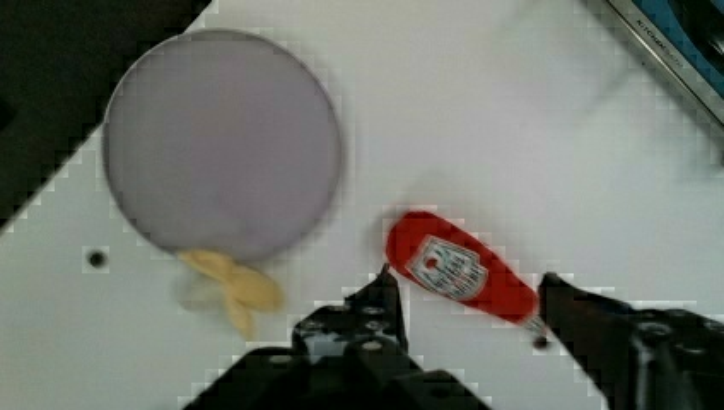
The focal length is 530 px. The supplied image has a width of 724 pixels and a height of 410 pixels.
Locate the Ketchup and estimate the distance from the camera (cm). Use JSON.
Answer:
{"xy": [460, 274], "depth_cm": 55.1}

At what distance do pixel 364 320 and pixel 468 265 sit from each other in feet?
1.44

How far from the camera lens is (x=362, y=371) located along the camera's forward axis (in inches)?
3.98

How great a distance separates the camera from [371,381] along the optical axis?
9.5 centimetres

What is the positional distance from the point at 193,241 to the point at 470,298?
0.29 m

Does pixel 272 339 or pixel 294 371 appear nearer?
pixel 294 371

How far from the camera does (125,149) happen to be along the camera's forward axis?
1.752 ft

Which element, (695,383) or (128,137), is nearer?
(695,383)

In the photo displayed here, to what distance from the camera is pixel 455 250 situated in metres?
0.55

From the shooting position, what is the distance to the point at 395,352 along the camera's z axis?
0.11m

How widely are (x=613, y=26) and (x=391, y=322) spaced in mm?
574

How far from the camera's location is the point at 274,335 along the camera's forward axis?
56.7cm

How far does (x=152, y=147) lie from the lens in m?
0.54

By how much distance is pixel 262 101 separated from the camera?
21.43 inches

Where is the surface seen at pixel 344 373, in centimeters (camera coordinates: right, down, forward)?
(-0.5, 3.5, 10.5)

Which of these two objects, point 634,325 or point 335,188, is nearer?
point 634,325

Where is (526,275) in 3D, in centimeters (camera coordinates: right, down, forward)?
(17.1, 8.3, 57.5)

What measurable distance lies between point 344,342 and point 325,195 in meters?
0.45
